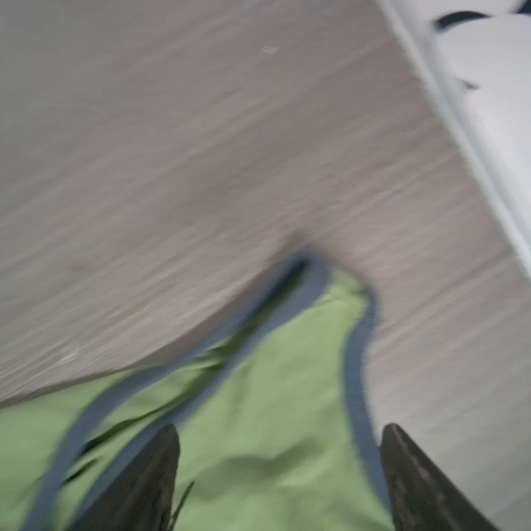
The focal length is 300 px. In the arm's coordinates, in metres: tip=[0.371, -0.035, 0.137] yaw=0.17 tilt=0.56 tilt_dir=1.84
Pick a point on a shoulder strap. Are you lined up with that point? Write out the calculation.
Shoulder strap: at (290, 349)
Going straight down, the gripper lands at: (301, 358)
Gap right in the image ≈ -0.008 m
Gap up in the image ≈ 0.005 m
Image right, in the arm's axes = (cos(yaw), sin(yaw)) = (cos(0.17), sin(0.17)) = (0.986, 0.169)
Image up, in the arm's axes = (-sin(yaw), cos(yaw)) = (-0.169, 0.986)
Move = gap right × image right + gap up × image up = -0.008 × (0.986, 0.169) + 0.005 × (-0.169, 0.986) = (-0.009, 0.004) m
New position = tip + move = (0.371, -0.035) + (-0.009, 0.004) = (0.362, -0.031) m
Length of the move = √((-0.009)² + 0.004²) = 0.010 m
Lined up (within 0.02 m)? 0.010 < 0.02, so yes
